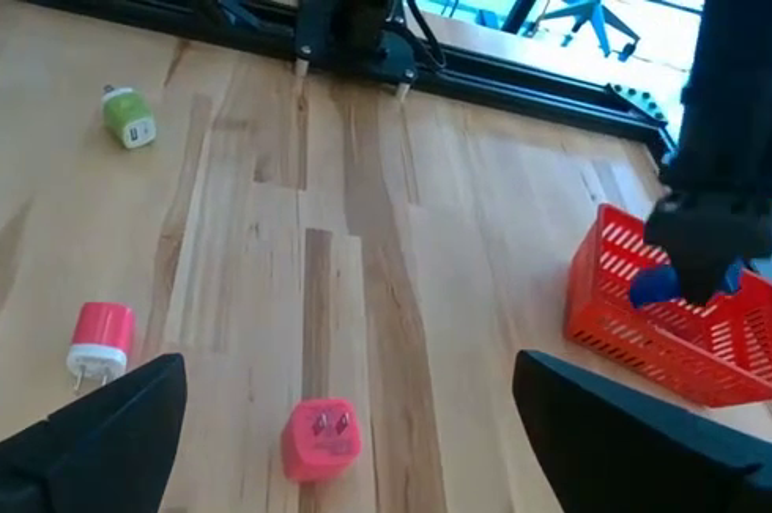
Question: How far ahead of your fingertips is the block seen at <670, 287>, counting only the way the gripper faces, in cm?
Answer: 24.7

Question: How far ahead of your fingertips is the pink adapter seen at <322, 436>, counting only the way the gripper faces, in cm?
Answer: 12.2

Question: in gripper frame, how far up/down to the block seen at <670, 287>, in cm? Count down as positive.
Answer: 7.5

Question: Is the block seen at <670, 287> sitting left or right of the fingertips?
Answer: right

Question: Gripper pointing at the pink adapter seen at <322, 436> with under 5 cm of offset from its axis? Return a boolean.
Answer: False

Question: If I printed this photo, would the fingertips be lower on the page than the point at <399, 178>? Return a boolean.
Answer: True

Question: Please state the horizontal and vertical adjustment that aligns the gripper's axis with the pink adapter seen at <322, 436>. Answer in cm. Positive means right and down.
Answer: -0.6, 10.9

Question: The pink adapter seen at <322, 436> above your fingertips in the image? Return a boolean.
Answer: False

